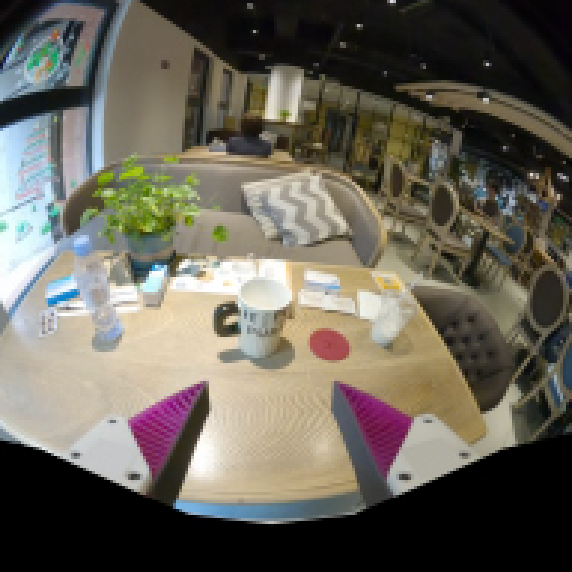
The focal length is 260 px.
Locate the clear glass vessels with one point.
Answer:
(96, 278)

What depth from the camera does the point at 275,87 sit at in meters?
4.01

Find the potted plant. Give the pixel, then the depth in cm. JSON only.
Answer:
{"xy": [147, 210], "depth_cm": 50.9}

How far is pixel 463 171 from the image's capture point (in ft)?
16.05

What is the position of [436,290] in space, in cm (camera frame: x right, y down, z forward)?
(64.8, 1.8, 98.4)

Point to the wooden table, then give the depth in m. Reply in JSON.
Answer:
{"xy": [236, 388], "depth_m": 0.418}

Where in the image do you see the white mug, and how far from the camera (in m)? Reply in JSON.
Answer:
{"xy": [263, 320], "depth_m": 0.413}

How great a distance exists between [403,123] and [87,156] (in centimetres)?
661.9

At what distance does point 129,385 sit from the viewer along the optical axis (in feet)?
1.21

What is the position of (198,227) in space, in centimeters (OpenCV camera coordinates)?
(-47.6, -31.8, 133.9)

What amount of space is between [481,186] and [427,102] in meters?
2.43

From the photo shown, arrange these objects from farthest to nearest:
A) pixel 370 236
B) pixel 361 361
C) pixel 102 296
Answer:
pixel 370 236 → pixel 361 361 → pixel 102 296

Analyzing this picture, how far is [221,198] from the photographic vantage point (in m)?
1.53

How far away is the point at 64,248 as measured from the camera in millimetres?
949

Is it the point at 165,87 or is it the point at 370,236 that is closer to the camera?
the point at 370,236

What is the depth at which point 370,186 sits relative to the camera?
5.81 metres

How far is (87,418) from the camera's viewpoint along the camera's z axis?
289 millimetres

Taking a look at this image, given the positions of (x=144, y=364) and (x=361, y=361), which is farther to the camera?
(x=361, y=361)

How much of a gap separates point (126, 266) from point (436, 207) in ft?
8.69

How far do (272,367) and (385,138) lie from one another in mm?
6709

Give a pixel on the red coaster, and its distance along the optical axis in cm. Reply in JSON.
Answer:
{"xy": [329, 344], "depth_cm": 54.1}

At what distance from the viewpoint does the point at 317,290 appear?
0.68 metres
